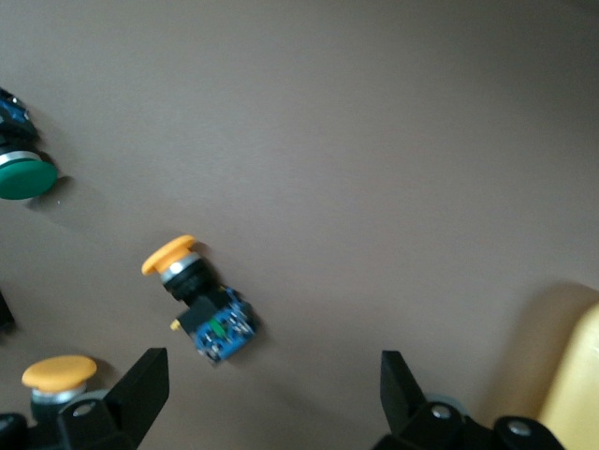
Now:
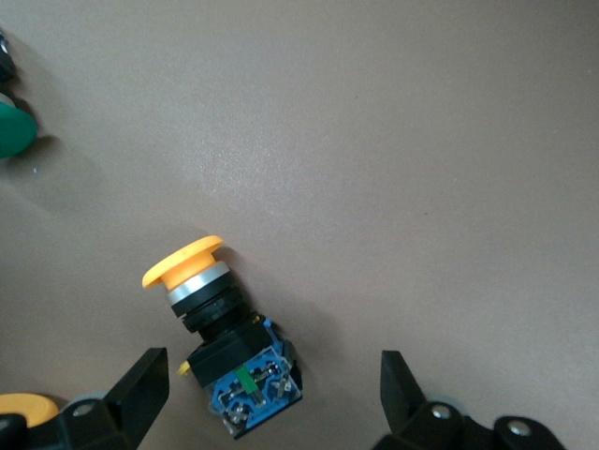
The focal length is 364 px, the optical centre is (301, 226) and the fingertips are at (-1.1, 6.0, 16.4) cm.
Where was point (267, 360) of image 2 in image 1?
[229, 313]
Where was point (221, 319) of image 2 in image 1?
[196, 289]
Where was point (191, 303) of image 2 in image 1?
[175, 281]
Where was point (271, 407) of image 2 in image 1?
[236, 344]
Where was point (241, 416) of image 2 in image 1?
[216, 352]
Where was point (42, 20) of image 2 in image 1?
[51, 92]
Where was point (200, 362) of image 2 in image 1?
[185, 318]
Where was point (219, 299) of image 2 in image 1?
[193, 276]
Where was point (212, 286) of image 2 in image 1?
[189, 269]
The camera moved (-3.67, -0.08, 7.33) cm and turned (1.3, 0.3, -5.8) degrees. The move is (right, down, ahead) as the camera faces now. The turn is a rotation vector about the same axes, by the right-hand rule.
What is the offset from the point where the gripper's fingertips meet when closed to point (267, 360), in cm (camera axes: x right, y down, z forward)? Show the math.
In image 1: (229, 313)
Lens distortion: small
Corrected for the turn = (229, 313) rotated by (-1.3, -0.3, 5.8) degrees = (218, 314)
Shift in x = 218 - 267 = -49 px
Pixels from centre = 218 - 301 = -83 px
Depth = (focal length * move right - pixels from centre * move ahead) / shift = (364 * (-3.67) - (-83) * 7.33) / (-49) = (-1335.88 - (-608.39)) / (-49) = -727.49 / (-49) = 14.8 cm
Right of the camera = (x - centre x) * depth / focal length = (267 - 301) * 14.8 / 364 = -1.4 cm
Down from the camera = (y - centre y) * depth / focal length = (360 - 226) * 14.8 / 364 = 5.4 cm
Offset = (right, down, depth) - fingertips = (-1.4, 5.4, 14.8) - (-1.1, 6.0, 16.4) = (-0.3, -0.6, -1.6) cm
Between the fingers? yes
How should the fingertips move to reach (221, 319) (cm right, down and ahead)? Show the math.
In image 1: (196, 289)
Lens distortion: small
Corrected for the turn = (196, 289) rotated by (-1.3, -0.3, 5.8) degrees = (187, 287)
Shift in x = 187 - 221 = -34 px
Pixels from centre = 187 - 301 = -114 px
Depth = (focal length * move right - pixels from centre * move ahead) / shift = (364 * (-3.67) - (-114) * 7.33) / (-34) = (-1335.88 - (-835.62)) / (-34) = -500.26 / (-34) = 14.7 cm
Right of the camera = (x - centre x) * depth / focal length = (221 - 301) * 14.7 / 364 = -3.2 cm
Down from the camera = (y - centre y) * depth / focal length = (319 - 226) * 14.7 / 364 = 3.8 cm
Offset = (right, down, depth) - fingertips = (-3.2, 3.8, 14.7) - (-1.1, 6.0, 16.4) = (-2.1, -2.2, -1.7) cm
Between the fingers? no
